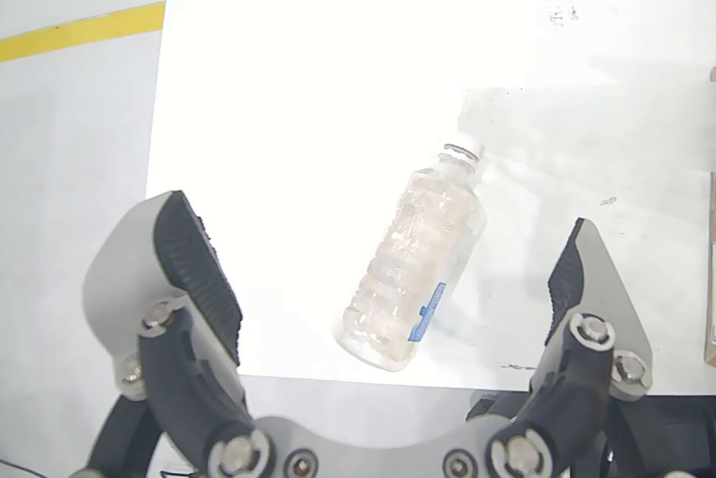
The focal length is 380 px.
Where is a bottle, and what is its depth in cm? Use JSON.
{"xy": [417, 264], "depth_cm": 26.2}
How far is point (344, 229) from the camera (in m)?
0.336
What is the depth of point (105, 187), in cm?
109.7
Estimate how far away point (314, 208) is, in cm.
34.4
